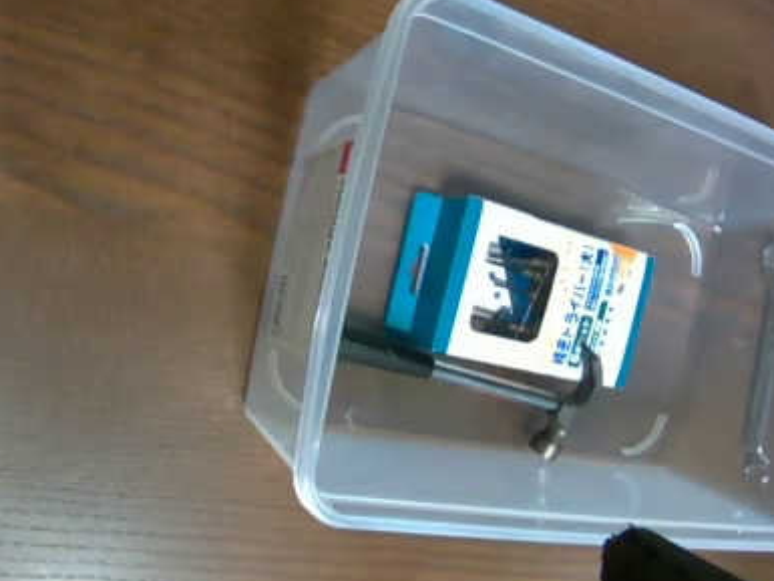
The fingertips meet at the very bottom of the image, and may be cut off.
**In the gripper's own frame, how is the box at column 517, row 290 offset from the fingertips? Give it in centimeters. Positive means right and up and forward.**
[11.0, -5.1, 22.7]

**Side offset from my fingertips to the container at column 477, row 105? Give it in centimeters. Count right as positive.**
8.9

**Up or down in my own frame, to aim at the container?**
up

